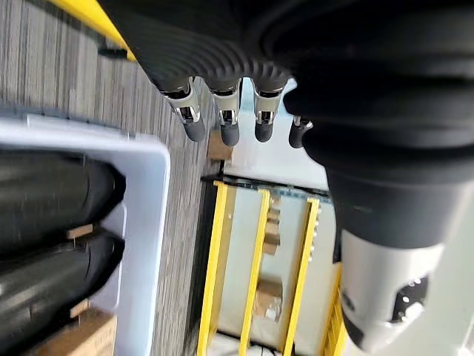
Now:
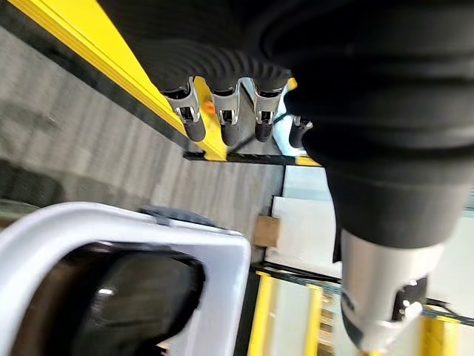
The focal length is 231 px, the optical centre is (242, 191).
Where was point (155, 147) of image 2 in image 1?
[56, 41]
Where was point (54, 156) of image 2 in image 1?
out of view
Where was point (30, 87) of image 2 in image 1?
out of view
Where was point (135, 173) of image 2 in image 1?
[34, 75]
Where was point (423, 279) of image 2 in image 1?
on the gripper
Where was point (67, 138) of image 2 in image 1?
out of view
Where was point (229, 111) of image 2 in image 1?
on the gripper
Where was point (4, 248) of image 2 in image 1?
out of view
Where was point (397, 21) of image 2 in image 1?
on the gripper
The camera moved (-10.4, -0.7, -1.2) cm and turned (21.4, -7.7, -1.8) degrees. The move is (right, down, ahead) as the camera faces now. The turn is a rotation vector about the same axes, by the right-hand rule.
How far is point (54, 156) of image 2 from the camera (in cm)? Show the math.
In image 1: out of view, so can't triangulate
Depth ≈ 55.3 cm
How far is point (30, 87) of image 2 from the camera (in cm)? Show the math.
In image 1: out of view, so can't triangulate
Depth ≈ 49.9 cm
